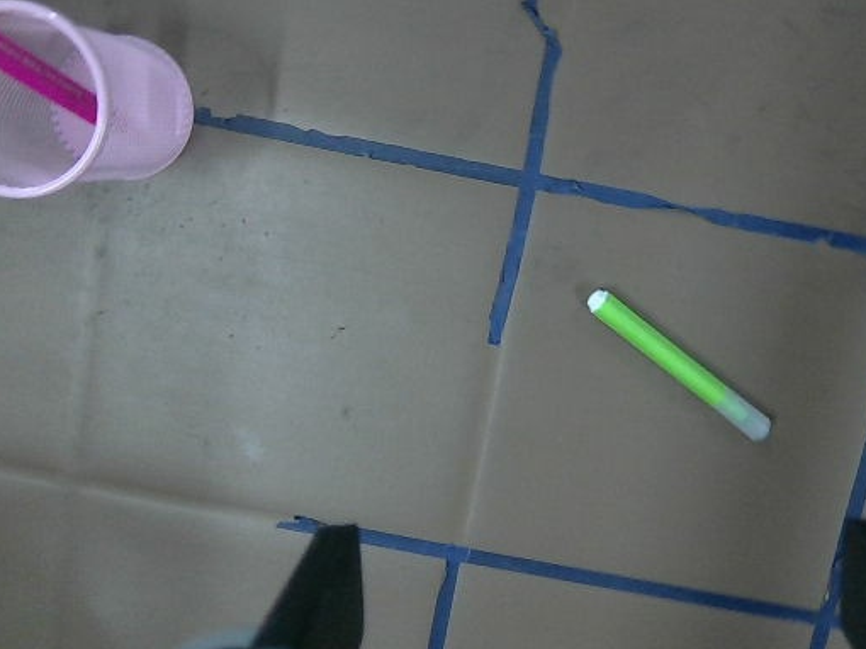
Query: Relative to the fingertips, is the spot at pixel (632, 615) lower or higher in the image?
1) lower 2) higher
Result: 1) lower
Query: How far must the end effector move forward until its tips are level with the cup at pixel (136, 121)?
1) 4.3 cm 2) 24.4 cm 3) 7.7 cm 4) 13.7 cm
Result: 2) 24.4 cm
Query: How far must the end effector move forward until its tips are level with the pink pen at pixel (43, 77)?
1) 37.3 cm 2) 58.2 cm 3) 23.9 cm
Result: 3) 23.9 cm
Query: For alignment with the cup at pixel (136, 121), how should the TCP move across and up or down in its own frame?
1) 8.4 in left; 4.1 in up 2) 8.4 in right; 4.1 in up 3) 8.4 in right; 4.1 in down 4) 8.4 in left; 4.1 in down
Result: 1) 8.4 in left; 4.1 in up
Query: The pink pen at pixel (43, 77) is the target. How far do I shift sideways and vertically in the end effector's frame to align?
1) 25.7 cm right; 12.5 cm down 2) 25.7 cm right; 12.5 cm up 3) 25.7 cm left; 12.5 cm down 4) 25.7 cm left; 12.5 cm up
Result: 4) 25.7 cm left; 12.5 cm up
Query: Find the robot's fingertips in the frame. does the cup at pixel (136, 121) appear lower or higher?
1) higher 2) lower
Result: 1) higher
